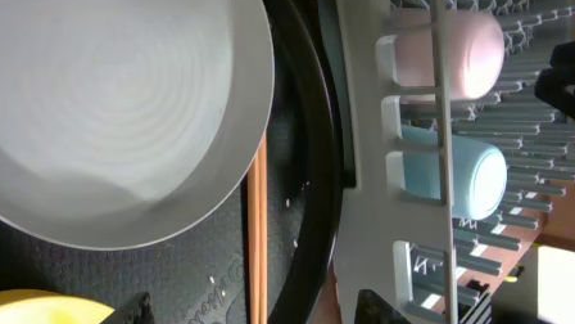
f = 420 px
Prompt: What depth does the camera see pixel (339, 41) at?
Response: 304 mm.

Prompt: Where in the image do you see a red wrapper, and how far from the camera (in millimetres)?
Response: Not found.

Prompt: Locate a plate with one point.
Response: (78, 75)

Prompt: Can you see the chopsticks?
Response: Yes.

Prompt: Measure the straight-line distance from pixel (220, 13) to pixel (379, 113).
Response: 129 mm.

